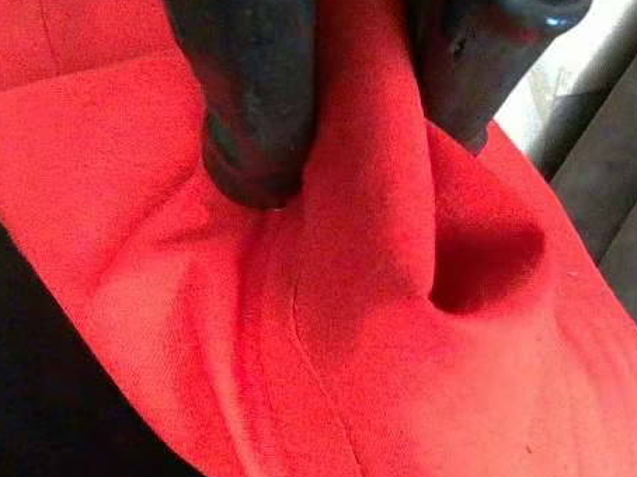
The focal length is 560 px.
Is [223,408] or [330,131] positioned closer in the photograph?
[330,131]

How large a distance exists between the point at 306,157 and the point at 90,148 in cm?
5.5

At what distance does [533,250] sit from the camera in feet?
0.202

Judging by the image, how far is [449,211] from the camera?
0.212ft

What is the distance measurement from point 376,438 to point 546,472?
0.145 ft

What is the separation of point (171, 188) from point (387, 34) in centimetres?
5.2

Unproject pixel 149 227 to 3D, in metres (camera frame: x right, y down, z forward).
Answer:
(-0.030, -0.002, 0.099)

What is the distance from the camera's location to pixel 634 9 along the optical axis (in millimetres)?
963

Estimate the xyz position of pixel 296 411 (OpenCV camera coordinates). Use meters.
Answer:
(-0.003, 0.026, 0.085)

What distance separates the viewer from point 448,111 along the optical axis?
72 millimetres

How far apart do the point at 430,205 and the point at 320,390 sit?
33 millimetres

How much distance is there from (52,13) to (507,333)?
0.494ft

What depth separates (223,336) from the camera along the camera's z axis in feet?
0.308

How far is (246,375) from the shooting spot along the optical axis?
0.093 m

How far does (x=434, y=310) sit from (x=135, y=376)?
0.060 m

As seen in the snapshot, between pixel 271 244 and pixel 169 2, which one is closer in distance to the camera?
pixel 169 2

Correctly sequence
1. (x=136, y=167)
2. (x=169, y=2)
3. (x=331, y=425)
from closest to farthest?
(x=169, y=2) < (x=331, y=425) < (x=136, y=167)

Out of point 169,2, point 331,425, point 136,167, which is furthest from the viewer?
point 136,167

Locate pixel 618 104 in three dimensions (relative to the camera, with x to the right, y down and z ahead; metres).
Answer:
(0.470, -0.210, 0.850)

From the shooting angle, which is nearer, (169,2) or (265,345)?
(169,2)

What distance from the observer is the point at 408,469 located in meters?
0.065

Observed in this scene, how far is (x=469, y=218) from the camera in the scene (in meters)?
0.064

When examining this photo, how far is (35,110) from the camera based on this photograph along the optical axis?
115mm
